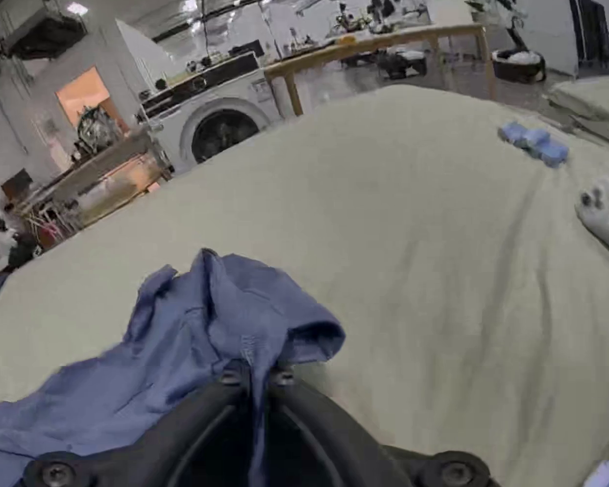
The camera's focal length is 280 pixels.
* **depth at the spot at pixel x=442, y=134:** 49.2 cm
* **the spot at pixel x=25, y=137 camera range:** 338.0 cm
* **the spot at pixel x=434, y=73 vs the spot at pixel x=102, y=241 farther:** the spot at pixel x=434, y=73
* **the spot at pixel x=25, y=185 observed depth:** 328.7 cm
